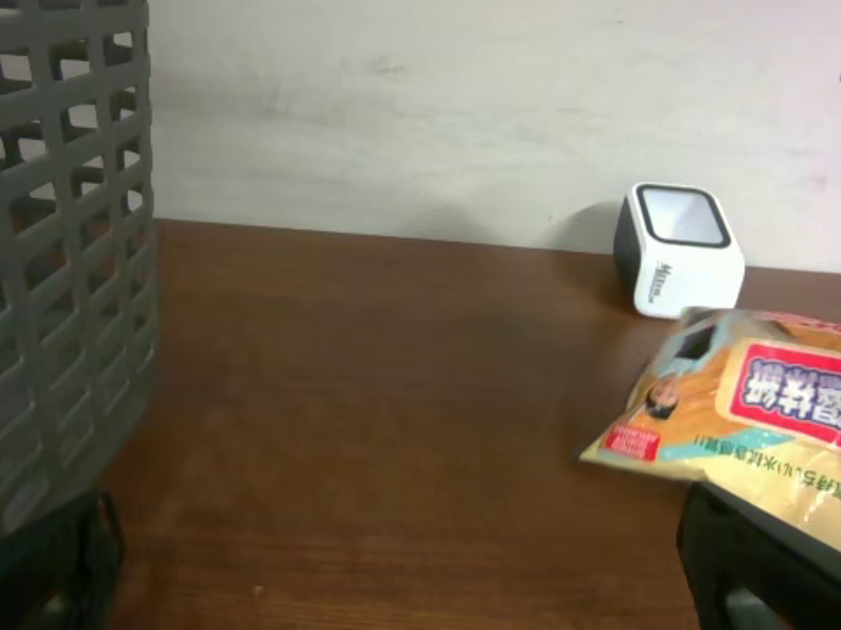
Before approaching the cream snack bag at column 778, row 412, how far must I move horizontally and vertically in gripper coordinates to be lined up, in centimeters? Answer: The gripper should go 18.8 cm to the right and 9.6 cm down.
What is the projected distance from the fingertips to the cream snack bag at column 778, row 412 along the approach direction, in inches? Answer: I'd say 6.4 in.
